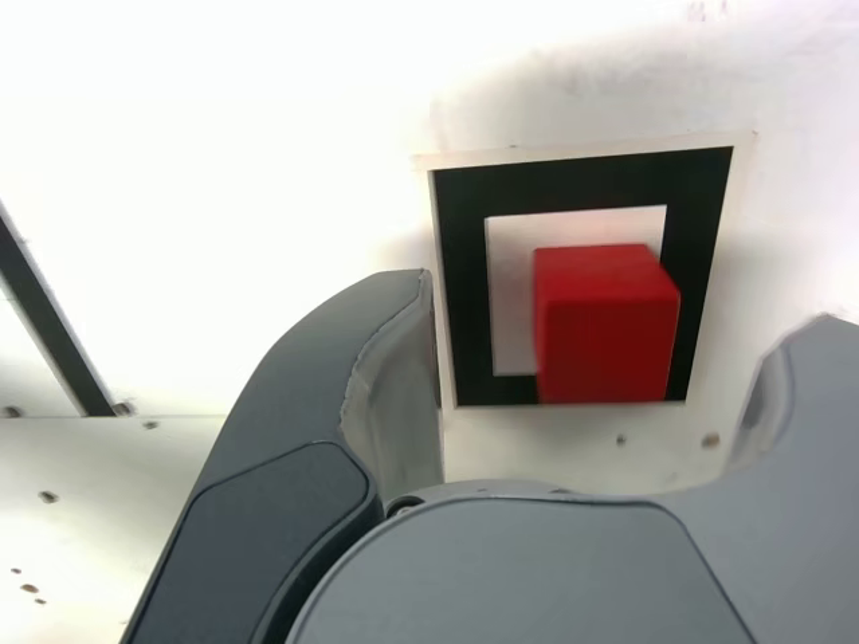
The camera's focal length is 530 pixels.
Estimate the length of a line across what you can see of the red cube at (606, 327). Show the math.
Physical size ≈ 5.4 cm
Opposite edges: (605, 246), (608, 402)
Apparent size = √((608 − 605)² + (402 − 246)²) = 156 px
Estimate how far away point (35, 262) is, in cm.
21.7
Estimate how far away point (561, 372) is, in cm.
17.0
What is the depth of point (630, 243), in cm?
18.6
